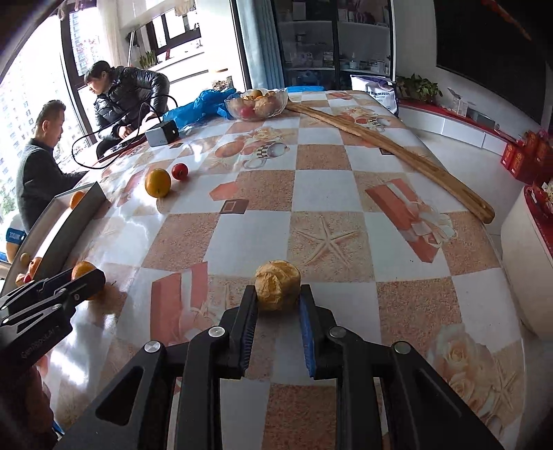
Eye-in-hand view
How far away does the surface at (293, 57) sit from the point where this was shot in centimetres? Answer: 128.7
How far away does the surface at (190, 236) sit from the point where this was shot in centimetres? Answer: 17.6
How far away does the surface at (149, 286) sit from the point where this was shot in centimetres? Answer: 14.6
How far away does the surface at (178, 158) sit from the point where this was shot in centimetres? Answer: 29.1
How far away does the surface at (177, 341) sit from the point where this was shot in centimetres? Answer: 11.5
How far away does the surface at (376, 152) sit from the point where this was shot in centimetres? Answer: 23.6
